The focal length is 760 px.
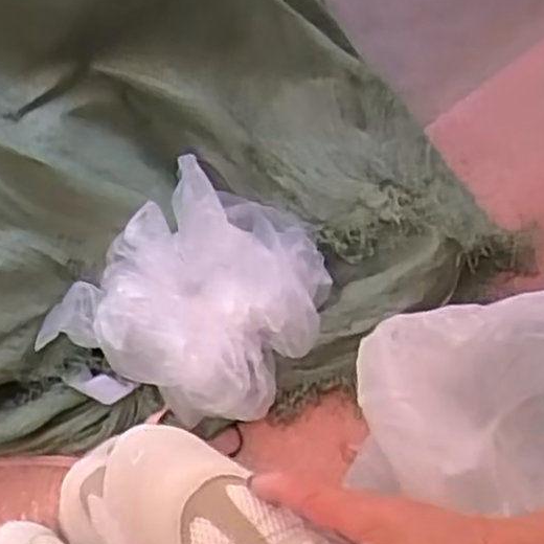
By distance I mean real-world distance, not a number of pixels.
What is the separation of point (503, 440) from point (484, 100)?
676 mm

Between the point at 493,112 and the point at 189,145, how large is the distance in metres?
0.473

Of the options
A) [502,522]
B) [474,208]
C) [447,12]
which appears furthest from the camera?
[447,12]

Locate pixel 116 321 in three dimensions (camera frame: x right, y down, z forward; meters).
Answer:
(-0.133, 0.042, 0.650)

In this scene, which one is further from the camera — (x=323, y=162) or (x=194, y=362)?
(x=323, y=162)

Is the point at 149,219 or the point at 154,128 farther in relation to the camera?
the point at 154,128

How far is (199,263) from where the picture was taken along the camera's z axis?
26.93 inches

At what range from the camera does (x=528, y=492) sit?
48.2cm

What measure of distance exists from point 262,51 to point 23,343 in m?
0.394

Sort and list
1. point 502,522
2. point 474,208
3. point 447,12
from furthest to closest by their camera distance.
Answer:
point 447,12 > point 474,208 > point 502,522

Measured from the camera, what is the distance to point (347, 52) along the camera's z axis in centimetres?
86.3

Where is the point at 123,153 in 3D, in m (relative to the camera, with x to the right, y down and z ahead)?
(-0.149, -0.119, 0.748)

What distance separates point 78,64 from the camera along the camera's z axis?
2.353 ft

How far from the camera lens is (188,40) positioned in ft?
2.514

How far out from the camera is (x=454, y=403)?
50.0 cm

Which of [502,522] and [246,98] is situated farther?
[246,98]

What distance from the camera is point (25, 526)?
61.8 centimetres

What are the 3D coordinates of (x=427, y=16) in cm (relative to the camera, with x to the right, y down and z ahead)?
(23.8, -39.4, 116.9)

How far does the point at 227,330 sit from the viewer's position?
68.1cm

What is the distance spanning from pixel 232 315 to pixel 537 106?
2.038 ft

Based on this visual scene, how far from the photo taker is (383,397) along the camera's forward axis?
506 mm

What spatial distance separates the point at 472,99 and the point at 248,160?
1.331 ft

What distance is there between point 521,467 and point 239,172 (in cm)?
41.5
